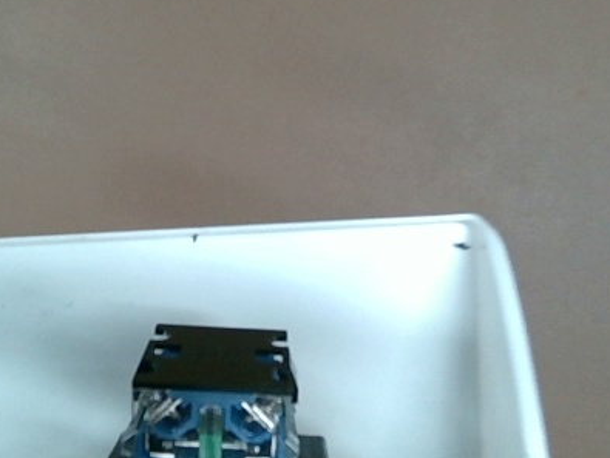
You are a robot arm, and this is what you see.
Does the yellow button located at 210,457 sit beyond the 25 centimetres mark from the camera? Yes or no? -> No
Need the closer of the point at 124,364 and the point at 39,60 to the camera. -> The point at 124,364 sits closer.
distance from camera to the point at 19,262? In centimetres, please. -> I'd estimate 21.4 centimetres.
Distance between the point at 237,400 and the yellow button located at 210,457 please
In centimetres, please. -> They're about 1.4 centimetres apart.
